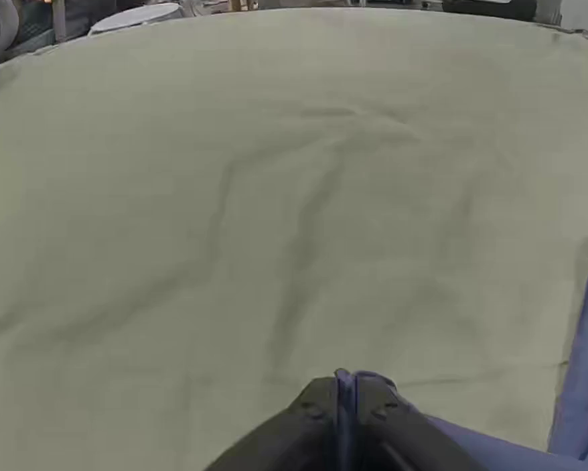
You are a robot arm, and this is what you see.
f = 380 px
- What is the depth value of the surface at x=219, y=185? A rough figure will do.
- It's roughly 27 centimetres from the lens.
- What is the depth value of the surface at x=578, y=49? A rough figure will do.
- It's roughly 55 centimetres from the lens.
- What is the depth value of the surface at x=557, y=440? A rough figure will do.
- It's roughly 12 centimetres from the lens.
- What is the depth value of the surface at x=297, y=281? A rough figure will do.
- It's roughly 20 centimetres from the lens.
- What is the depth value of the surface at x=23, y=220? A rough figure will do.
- It's roughly 26 centimetres from the lens.
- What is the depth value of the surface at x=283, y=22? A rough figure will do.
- It's roughly 64 centimetres from the lens.
